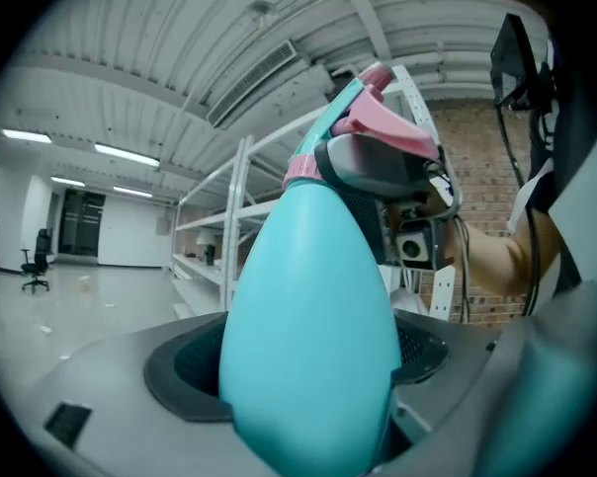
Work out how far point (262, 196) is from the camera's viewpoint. approx. 5.6 feet
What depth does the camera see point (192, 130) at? approx. 5.6 feet
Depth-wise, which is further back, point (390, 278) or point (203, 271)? point (203, 271)
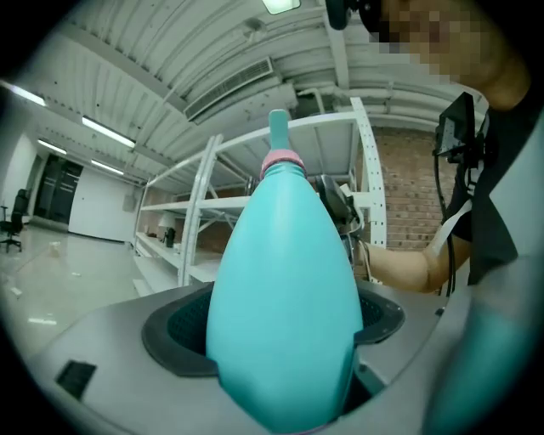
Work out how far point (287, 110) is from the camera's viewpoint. approx. 3.6 feet
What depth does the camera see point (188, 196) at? approx. 6.7 feet
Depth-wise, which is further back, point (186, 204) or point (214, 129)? point (214, 129)
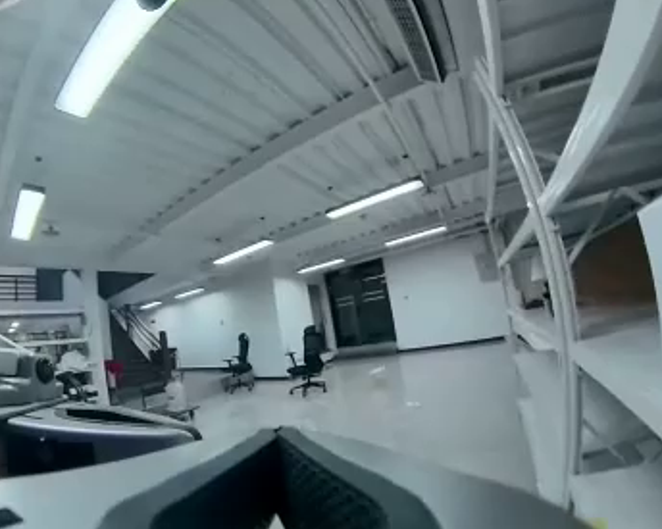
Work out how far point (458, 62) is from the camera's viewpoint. approx. 5.5 feet
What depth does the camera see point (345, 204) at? approx. 11.7 feet
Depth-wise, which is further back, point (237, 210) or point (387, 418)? point (237, 210)
